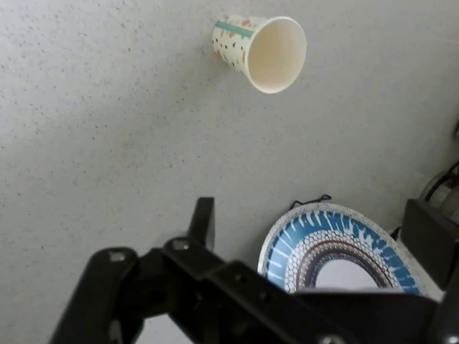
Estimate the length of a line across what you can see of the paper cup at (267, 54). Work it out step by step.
Physical span ≈ 12.1 cm
Edges: (215, 53), (305, 56)
Apparent span = √((305 − 215)² + (56 − 53)²) = 90 px
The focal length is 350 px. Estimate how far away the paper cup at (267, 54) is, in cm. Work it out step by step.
Depth = focal length × physical span / apparent span = 350 × 12.1 / 90 = 47.1 cm
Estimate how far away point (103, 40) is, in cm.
40.6
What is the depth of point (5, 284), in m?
0.490
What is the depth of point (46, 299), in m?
0.538
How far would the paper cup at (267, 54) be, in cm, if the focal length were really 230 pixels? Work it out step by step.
Depth = focal length × physical span / apparent span = 230 × 12.1 / 90 = 30.9 cm
